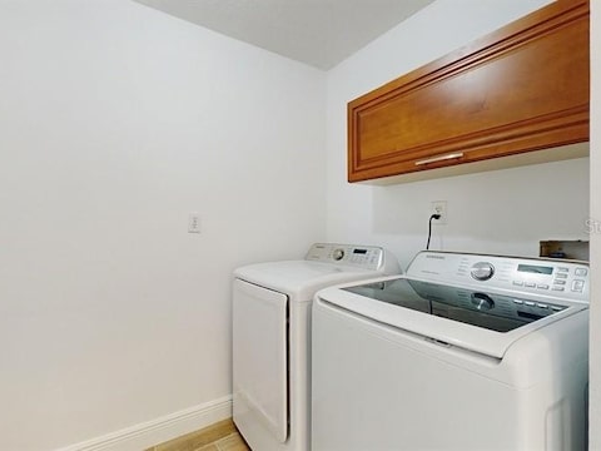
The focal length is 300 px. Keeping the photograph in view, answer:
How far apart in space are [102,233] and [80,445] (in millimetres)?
979

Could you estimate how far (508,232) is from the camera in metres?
1.43

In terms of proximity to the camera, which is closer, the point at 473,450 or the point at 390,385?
the point at 473,450

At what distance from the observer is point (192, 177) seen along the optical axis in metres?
1.62

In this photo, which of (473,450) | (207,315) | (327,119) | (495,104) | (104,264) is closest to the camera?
(473,450)

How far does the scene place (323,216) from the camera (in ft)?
7.37

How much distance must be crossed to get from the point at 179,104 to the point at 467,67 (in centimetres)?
134

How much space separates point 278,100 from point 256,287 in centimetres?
127

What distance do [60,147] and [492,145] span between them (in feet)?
5.79

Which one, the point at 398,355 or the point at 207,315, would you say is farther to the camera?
the point at 207,315

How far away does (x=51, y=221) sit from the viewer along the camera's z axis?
4.04 feet

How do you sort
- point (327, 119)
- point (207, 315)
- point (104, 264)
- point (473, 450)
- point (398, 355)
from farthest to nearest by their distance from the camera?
point (327, 119) > point (207, 315) > point (104, 264) > point (398, 355) > point (473, 450)

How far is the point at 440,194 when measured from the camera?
5.45 ft

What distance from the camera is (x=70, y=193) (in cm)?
128

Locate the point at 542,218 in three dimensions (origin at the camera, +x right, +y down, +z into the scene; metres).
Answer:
(0.97, -0.03, 1.34)

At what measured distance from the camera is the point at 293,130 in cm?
209

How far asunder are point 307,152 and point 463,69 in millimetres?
1105

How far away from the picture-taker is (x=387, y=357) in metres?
0.83

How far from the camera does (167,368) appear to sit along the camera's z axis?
1.54m

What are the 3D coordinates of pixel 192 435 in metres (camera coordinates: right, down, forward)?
(-0.59, 1.14, 1.57)

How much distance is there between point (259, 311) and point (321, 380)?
0.42 m

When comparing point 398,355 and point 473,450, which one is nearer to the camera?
point 473,450

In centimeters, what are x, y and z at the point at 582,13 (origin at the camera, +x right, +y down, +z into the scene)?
(80, -61, 97)
